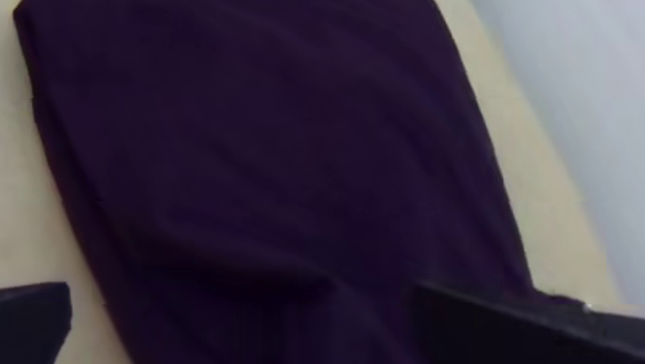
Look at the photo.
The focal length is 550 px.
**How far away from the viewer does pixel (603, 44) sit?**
About 0.455 m from the camera.

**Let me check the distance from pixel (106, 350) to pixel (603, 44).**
roughly 0.474 m

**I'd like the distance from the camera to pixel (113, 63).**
0.208 m or so.

